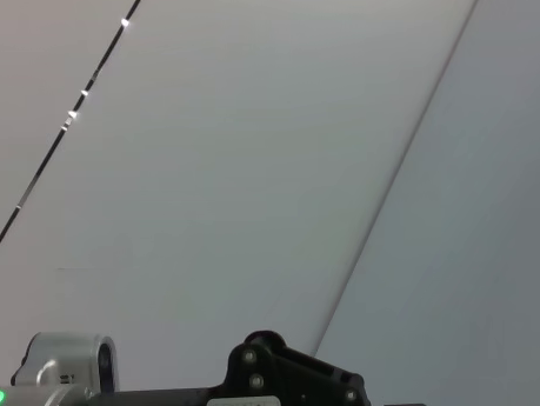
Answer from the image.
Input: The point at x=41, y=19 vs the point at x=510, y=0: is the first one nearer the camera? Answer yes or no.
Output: Yes
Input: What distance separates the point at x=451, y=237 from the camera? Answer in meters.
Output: ~0.73 m
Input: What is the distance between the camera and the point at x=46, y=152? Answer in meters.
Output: ~0.72 m
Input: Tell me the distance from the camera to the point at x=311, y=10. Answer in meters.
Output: ~0.83 m
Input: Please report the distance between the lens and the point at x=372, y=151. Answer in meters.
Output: ~0.84 m
